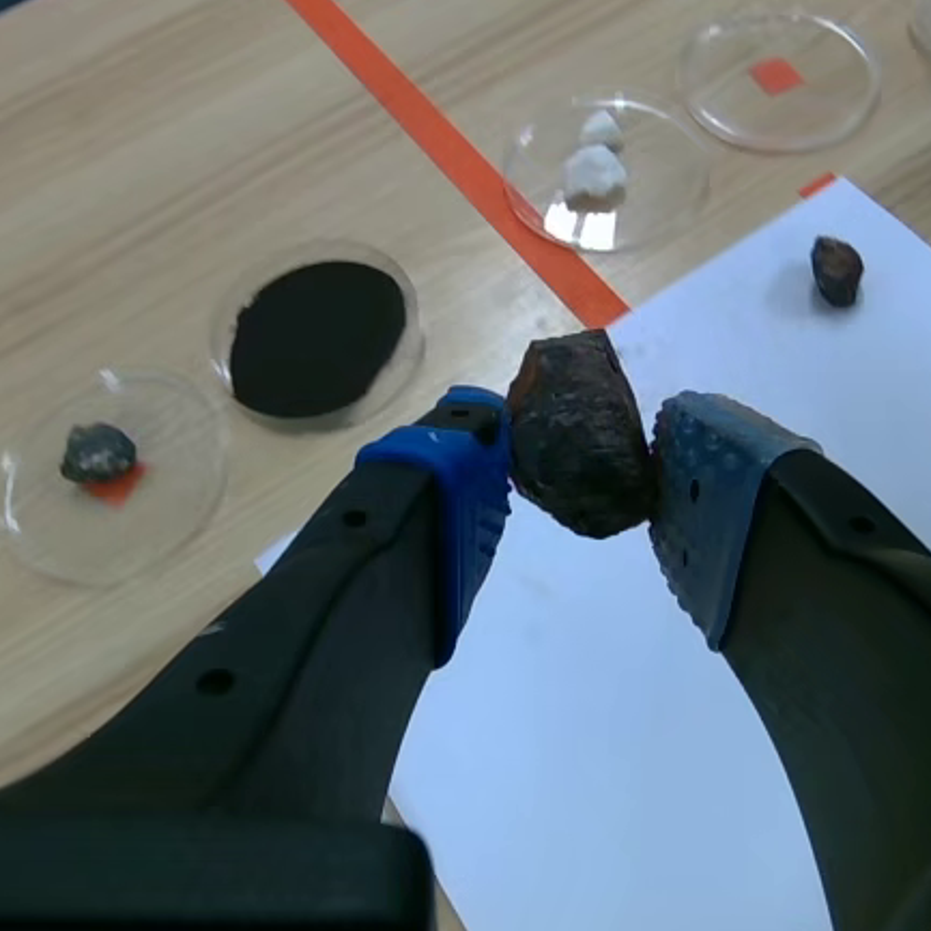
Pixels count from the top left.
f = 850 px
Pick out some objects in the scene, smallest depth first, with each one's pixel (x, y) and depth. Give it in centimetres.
dark gray rock: [93, 452], 32.2 cm
clear petri dish: [355, 340], 35.5 cm
black powder: [314, 338], 35.7 cm
white rock: [594, 173], 37.8 cm
clear petri dish: [667, 162], 38.8 cm
white rock: [600, 127], 39.5 cm
clear petri dish: [783, 82], 40.4 cm

